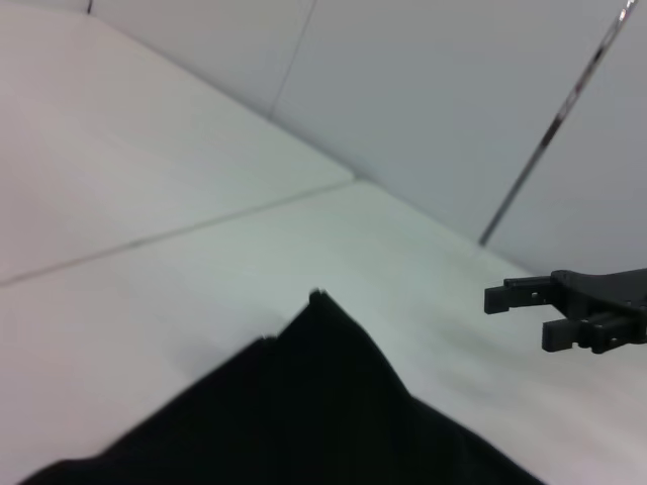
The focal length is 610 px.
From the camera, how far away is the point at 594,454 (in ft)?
1.703

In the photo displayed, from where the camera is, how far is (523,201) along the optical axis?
32.54 inches

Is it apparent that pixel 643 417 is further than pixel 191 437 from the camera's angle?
Yes

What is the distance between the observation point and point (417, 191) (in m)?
0.895

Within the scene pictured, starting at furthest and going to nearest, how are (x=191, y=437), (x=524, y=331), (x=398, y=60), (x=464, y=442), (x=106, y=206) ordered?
(x=398, y=60)
(x=524, y=331)
(x=106, y=206)
(x=464, y=442)
(x=191, y=437)

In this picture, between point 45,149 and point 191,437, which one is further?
point 45,149

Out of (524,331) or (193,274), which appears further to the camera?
(524,331)

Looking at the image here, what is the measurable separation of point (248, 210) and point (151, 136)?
0.163 metres

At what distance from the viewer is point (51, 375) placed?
14.13 inches

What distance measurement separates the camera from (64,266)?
0.451 metres

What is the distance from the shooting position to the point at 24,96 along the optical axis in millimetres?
678

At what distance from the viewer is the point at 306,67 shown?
92.5 centimetres

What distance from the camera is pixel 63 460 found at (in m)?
0.313

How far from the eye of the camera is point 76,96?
737 mm

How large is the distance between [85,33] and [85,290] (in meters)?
0.666

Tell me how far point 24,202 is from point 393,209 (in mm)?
495

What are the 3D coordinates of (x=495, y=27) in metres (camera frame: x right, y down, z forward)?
(0.224, -0.274, 0.779)

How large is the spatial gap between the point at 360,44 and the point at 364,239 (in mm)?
315

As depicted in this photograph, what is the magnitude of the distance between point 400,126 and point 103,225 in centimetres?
49.0

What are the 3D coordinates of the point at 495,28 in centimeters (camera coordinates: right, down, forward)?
(22.4, -27.3, 77.9)

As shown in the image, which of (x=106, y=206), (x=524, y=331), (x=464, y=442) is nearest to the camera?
(x=464, y=442)

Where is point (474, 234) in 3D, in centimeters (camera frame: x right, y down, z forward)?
(22.3, -1.6, 87.4)

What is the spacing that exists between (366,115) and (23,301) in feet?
1.988
